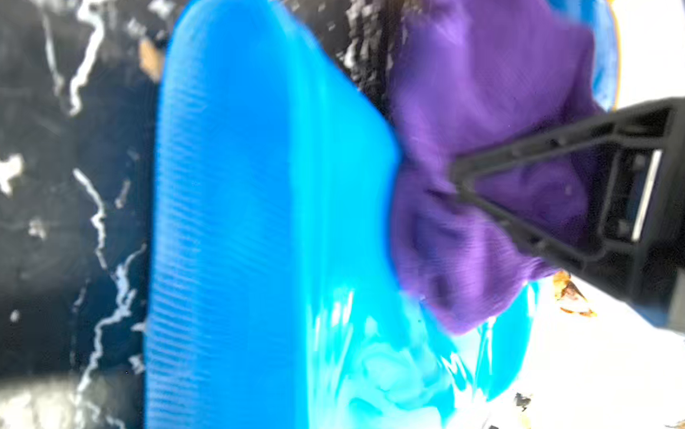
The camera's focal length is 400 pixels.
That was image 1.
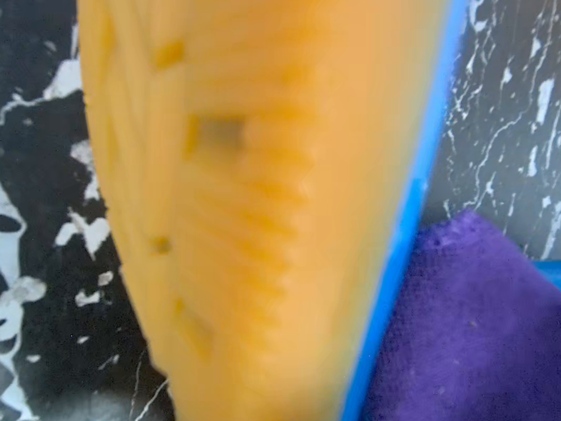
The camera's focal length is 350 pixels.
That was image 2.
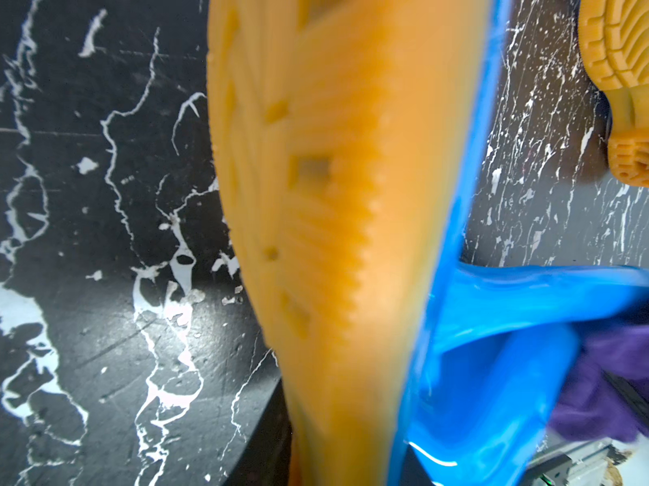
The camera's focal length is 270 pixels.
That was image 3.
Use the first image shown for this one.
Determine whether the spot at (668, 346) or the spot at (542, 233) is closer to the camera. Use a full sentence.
From the camera's viewpoint, the closer of the spot at (668, 346) and the spot at (542, 233) is the spot at (542, 233).
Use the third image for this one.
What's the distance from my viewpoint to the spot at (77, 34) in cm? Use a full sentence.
The range from the camera to the spot at (77, 34) is 9.9 cm.
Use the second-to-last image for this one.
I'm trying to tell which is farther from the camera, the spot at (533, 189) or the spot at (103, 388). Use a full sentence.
Checking the spot at (533, 189) against the spot at (103, 388), the farther from the camera turns out to be the spot at (533, 189).
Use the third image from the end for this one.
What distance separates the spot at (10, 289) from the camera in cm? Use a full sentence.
The depth of the spot at (10, 289) is 6.6 cm.
